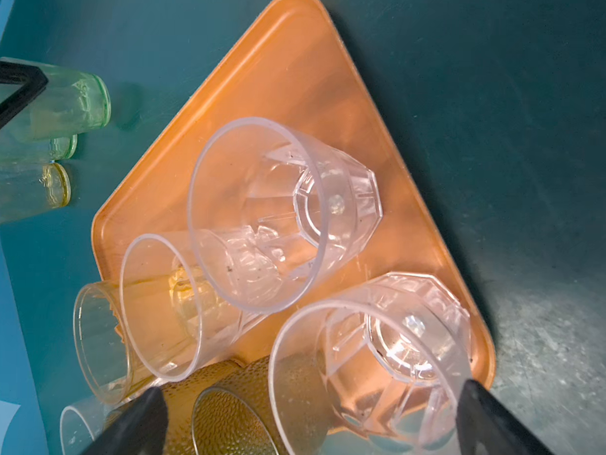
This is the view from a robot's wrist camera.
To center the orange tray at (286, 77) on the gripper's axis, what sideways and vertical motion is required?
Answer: Left 1.0 centimeters, then up 6.0 centimeters
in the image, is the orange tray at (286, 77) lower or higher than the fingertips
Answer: Higher
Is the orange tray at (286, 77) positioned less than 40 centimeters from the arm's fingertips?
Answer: Yes
